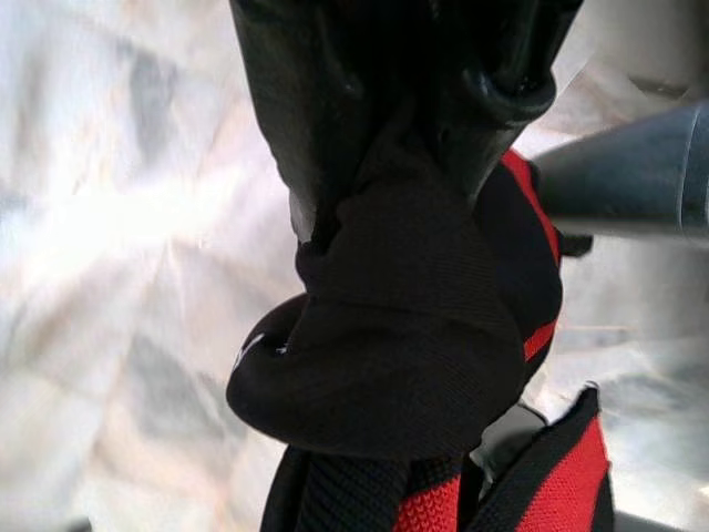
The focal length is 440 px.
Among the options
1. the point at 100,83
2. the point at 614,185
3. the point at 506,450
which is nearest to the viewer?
the point at 506,450

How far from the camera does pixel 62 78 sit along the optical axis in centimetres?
75.2

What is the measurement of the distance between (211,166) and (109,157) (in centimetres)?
17.6

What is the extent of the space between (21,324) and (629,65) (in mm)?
1205

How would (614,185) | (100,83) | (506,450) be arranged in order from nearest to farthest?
(506,450) → (614,185) → (100,83)

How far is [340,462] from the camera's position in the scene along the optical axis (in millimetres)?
57

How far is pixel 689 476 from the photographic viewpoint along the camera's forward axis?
80.0cm

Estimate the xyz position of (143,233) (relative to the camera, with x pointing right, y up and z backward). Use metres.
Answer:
(-0.363, 0.068, -0.762)

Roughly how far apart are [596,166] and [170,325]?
701mm

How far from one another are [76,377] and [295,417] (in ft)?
2.859

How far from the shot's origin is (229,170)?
76.0cm

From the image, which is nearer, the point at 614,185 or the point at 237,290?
the point at 614,185

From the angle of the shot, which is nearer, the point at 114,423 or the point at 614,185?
the point at 614,185

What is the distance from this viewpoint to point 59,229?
0.759 metres

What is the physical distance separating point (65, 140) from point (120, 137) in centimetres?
9.3

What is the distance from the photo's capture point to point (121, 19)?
2.457ft

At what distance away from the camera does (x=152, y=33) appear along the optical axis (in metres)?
0.750

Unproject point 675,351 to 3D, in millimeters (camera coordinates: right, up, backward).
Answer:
(581, -143, -795)

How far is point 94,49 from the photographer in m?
0.750

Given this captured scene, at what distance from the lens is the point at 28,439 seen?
0.781 metres

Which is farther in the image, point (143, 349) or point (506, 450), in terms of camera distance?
point (143, 349)

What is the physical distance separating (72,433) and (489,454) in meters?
0.877

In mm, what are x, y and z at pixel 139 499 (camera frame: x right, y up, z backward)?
(-380, -400, -778)
